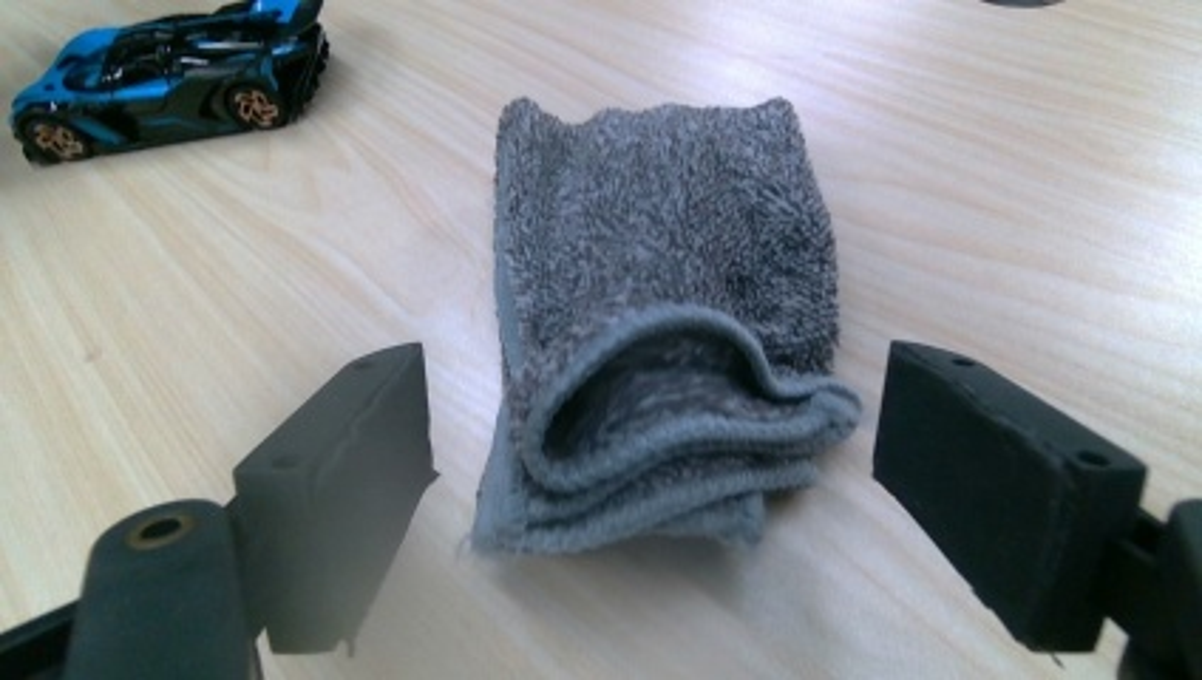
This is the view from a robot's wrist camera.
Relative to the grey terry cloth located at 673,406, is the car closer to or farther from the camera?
farther

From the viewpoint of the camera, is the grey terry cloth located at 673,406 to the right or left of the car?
right

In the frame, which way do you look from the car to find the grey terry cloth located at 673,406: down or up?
down

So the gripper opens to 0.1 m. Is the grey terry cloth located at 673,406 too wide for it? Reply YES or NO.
NO.

